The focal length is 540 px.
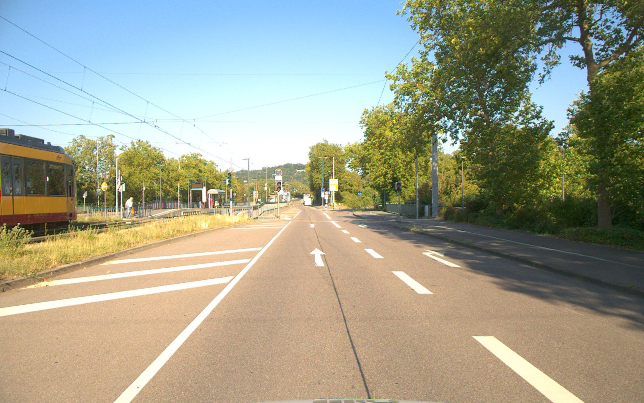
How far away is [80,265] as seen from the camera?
11534 millimetres

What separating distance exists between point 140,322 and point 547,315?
5384 millimetres

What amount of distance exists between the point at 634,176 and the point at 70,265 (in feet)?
53.7

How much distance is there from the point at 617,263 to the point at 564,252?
268 centimetres

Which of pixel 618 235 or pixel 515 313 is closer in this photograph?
pixel 515 313

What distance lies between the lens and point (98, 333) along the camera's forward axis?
244 inches

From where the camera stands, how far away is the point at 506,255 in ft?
51.0

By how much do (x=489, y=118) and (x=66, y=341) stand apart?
25.7 meters

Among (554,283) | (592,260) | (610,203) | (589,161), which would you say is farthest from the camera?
(610,203)

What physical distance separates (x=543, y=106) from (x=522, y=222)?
6.70 m

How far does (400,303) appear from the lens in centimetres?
818

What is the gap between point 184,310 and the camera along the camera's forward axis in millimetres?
7495

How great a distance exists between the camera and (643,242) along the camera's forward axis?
52.1 feet

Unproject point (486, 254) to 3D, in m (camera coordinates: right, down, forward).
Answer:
(4.70, 1.58, 16.00)

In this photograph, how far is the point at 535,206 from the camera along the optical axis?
81.2ft

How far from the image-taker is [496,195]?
27610 mm

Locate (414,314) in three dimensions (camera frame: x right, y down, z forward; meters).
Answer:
(1.18, 1.50, 7.34)

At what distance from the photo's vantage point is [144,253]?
14962 millimetres

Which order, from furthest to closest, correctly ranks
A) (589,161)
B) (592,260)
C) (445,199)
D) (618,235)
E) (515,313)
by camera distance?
(445,199), (589,161), (618,235), (592,260), (515,313)

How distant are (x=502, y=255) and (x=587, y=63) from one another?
7973 millimetres

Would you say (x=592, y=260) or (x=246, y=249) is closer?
(x=592, y=260)

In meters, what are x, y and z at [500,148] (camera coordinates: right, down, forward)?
(9.42, -2.57, 29.44)
